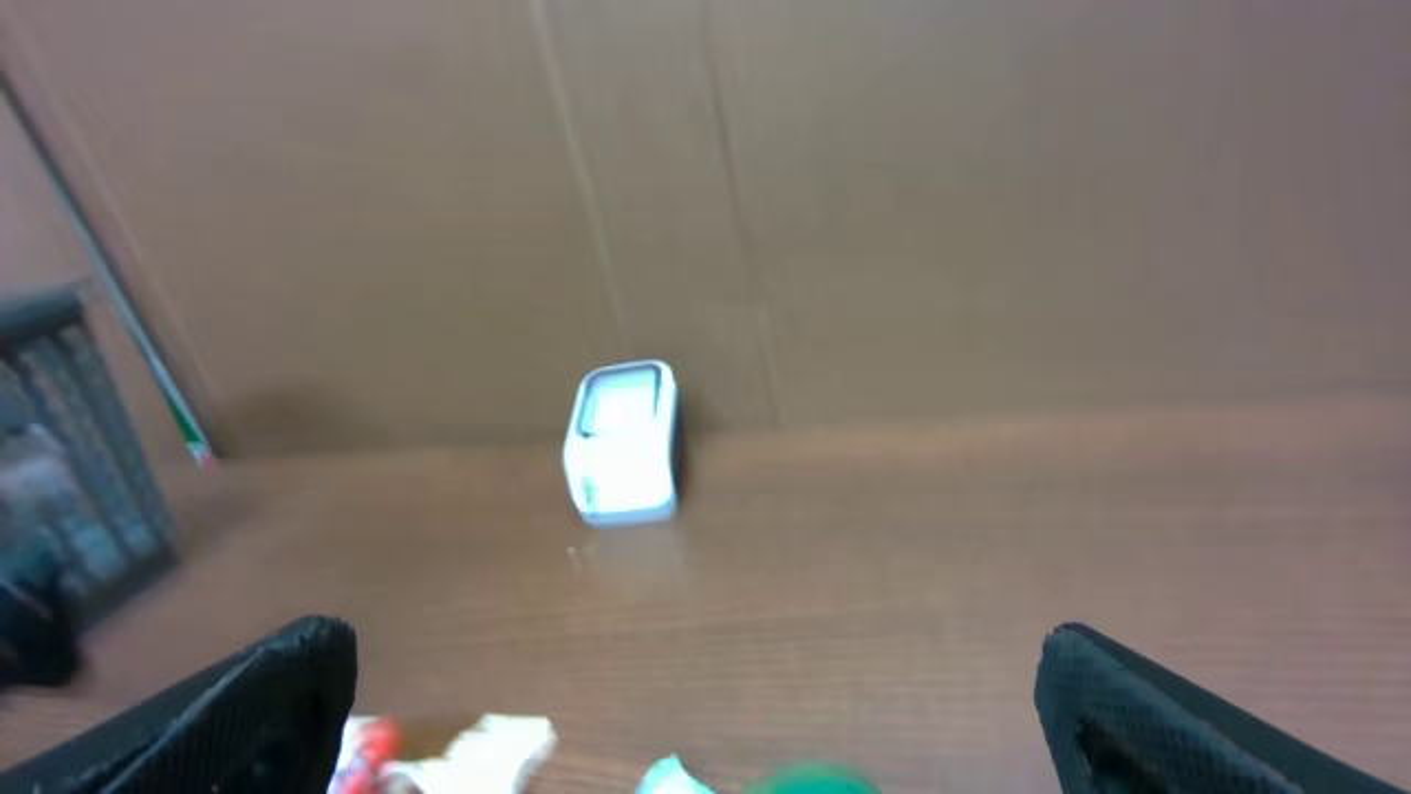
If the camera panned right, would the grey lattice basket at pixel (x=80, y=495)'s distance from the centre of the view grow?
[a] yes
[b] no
[a]
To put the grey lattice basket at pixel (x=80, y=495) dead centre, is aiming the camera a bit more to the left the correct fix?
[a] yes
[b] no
[a]
